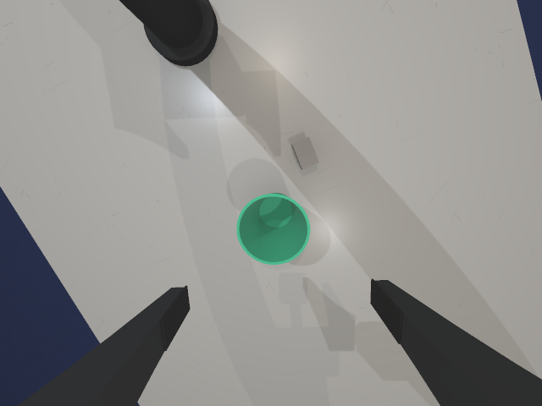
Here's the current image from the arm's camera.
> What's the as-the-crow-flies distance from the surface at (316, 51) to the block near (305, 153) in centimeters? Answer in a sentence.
The 3D distance between the surface at (316, 51) and the block near (305, 153) comes to 13.3 cm.
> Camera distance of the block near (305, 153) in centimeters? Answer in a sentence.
Seen from the camera, the block near (305, 153) lies at a depth of 28.6 cm.
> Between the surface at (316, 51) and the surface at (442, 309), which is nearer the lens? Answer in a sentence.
Of the two, the surface at (442, 309) and the surface at (316, 51), the one nearest the camera is the surface at (316, 51).
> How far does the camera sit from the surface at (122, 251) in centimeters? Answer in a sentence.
Looking through the camera, the surface at (122, 251) is about 35.1 cm away.
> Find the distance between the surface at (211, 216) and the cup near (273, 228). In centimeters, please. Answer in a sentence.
The vector from the surface at (211, 216) to the cup near (273, 228) has a length of 9.6 cm.
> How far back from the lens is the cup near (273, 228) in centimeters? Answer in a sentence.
The z-distance from the camera to the cup near (273, 228) is 32.0 cm.
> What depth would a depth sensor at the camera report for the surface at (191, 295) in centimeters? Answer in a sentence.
The photo places the surface at (191, 295) at a depth of 35.8 cm.
